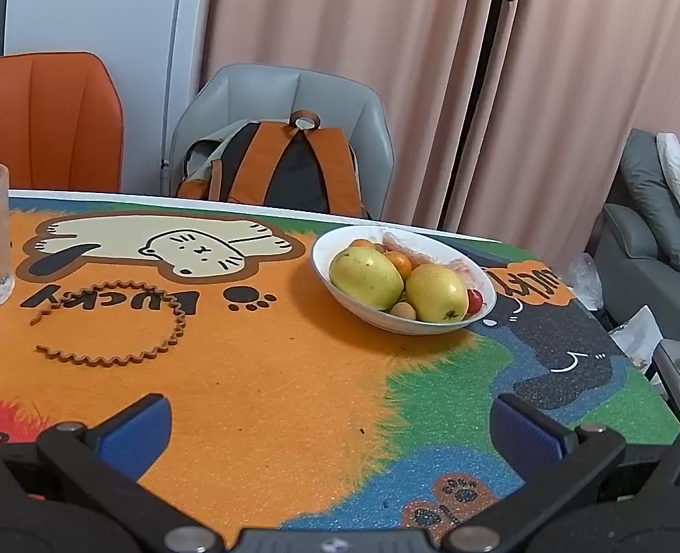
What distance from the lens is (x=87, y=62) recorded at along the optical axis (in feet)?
3.235

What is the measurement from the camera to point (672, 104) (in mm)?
1882

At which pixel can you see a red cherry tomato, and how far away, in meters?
(475, 298), 0.502 meters

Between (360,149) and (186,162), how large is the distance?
1.203 ft

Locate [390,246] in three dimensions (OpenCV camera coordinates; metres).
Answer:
(0.060, -0.035, 0.574)

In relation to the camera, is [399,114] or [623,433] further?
[399,114]

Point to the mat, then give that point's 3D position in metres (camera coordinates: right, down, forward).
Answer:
(272, 369), at (-0.058, 0.079, 0.406)

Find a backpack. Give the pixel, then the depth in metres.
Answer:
(286,167), 0.929 metres

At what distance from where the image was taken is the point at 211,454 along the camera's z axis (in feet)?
1.033

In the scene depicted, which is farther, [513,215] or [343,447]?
[513,215]

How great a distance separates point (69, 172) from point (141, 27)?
0.404 meters

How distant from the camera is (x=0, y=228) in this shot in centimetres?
36.3

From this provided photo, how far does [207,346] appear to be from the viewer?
0.414m

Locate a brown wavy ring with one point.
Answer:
[109, 327]

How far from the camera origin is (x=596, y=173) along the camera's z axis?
198.5 centimetres

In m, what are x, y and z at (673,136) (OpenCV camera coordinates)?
(1.701, -0.715, 1.966)

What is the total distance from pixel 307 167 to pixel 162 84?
19.93 inches

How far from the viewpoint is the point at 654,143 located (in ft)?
6.515

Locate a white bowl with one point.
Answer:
[459, 259]

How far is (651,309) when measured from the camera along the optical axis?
5.595 ft

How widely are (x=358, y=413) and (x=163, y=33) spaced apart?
1080 mm

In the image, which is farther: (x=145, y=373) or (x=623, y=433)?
(x=623, y=433)
